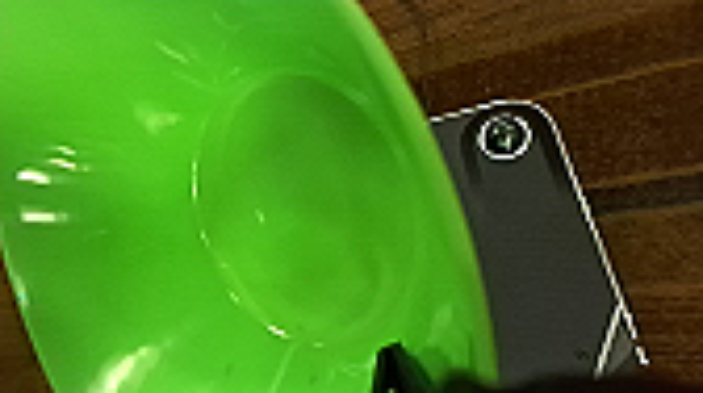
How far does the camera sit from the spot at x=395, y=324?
The spot at x=395, y=324 sits 14.4 cm from the camera.
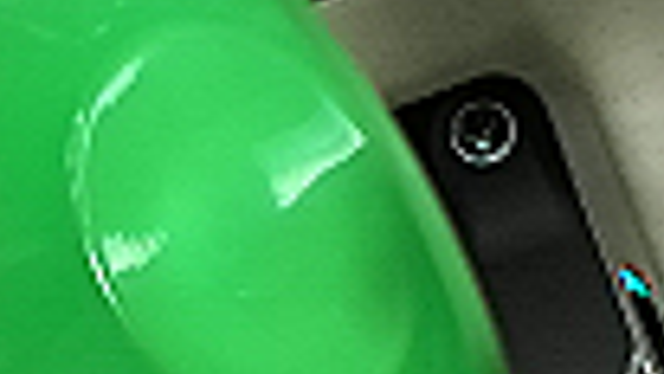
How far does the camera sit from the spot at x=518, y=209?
The spot at x=518, y=209 sits 48.1 cm from the camera.
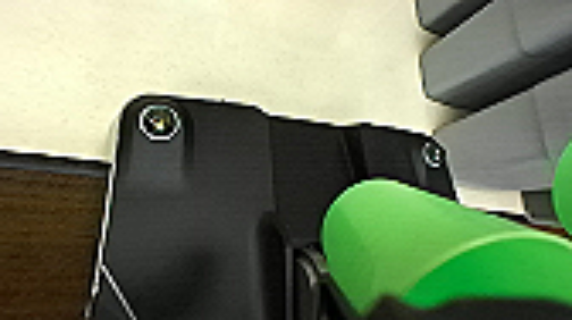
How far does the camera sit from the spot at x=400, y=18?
The spot at x=400, y=18 sits 109.9 cm from the camera.
